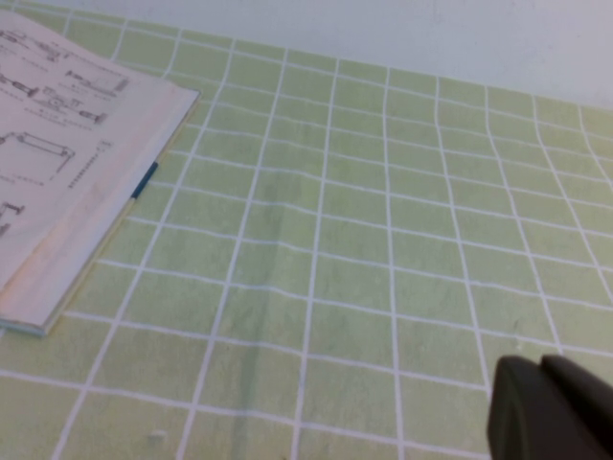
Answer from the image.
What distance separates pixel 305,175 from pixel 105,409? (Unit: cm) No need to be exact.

22 cm

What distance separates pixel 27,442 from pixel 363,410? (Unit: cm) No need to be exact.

15 cm

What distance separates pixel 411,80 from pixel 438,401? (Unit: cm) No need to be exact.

35 cm

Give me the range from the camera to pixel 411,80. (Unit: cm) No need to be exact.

55 cm

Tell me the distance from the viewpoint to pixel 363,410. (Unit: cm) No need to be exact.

28 cm

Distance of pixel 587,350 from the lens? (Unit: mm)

341 mm

